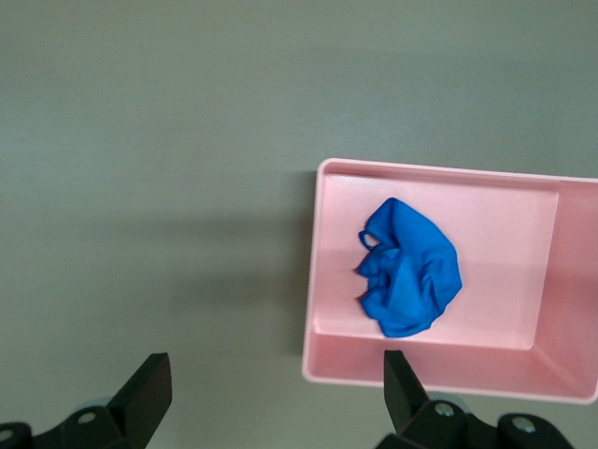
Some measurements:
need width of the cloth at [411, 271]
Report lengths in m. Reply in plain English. Best guess: 0.149 m.
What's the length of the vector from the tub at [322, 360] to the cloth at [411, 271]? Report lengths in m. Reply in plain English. Just about 0.151 m.
